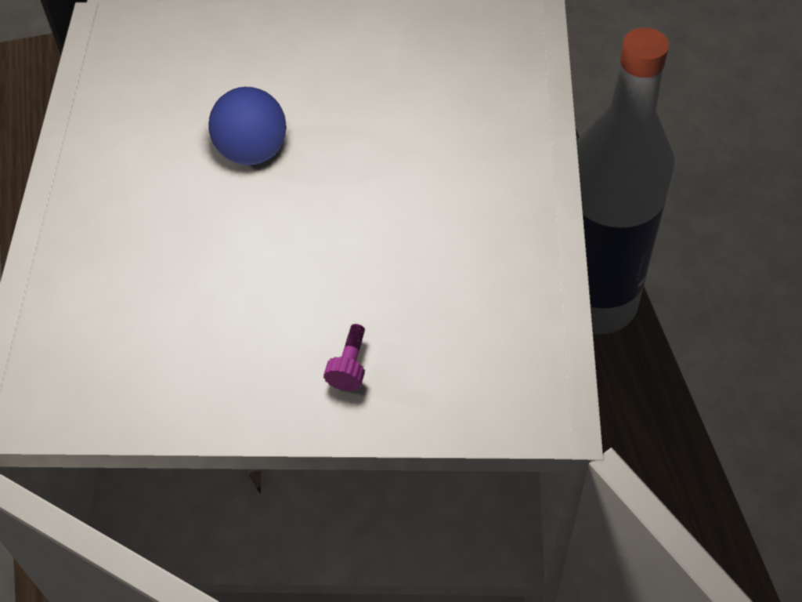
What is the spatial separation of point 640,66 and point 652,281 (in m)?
1.38

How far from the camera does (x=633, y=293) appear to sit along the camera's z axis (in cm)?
95.5

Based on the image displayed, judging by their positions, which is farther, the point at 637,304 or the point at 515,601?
the point at 637,304

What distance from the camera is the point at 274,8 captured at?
0.72 m

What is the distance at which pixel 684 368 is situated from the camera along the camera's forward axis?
6.566 ft

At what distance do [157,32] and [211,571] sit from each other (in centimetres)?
33.0

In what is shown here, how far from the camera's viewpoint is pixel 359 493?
71.5 cm

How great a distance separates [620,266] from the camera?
911 mm

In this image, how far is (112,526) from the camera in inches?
27.84

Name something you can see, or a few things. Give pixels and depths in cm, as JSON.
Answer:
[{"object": "bolt", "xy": [347, 364], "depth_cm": 54.8}]

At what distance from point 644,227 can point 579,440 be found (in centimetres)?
37.1

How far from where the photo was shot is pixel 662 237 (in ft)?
7.09

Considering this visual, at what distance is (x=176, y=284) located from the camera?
60.0 centimetres

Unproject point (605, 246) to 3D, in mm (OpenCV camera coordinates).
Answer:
(159, -42, 891)

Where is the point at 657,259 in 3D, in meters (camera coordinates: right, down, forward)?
(0.477, -0.077, 2.134)

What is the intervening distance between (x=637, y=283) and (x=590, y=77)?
5.050 ft

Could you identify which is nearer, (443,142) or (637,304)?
(443,142)

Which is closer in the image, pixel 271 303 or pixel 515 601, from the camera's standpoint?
pixel 271 303
